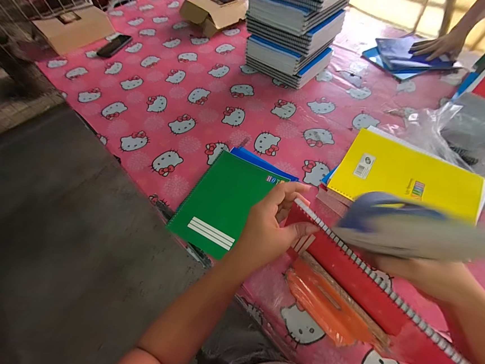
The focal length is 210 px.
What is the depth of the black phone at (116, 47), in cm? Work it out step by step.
Opposite edges: (100, 57), (128, 35)
Actual span parallel to the image plane ≈ 15.7 cm
Span in pixels = √((128 - 100)² + (57 - 35)²) = 36 px
Distance = focal length · actual span / span in pixels = 210 · 15.7 / 36 = 91.6 cm
